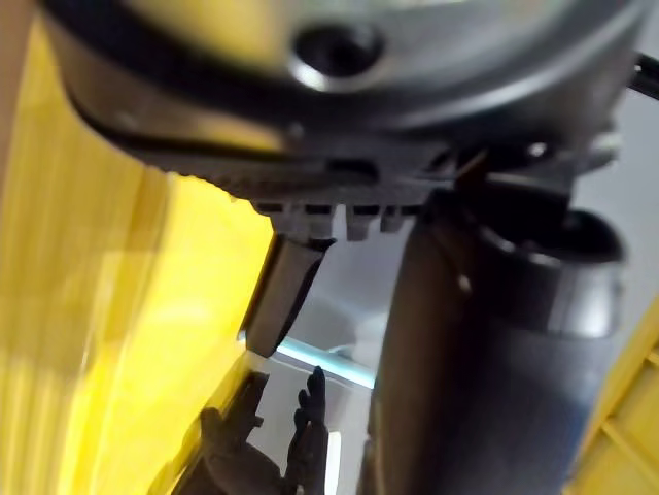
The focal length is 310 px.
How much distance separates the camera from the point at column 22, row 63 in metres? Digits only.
0.085
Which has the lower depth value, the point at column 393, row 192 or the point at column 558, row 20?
point at column 558, row 20
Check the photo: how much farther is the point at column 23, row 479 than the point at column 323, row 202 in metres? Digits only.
0.065
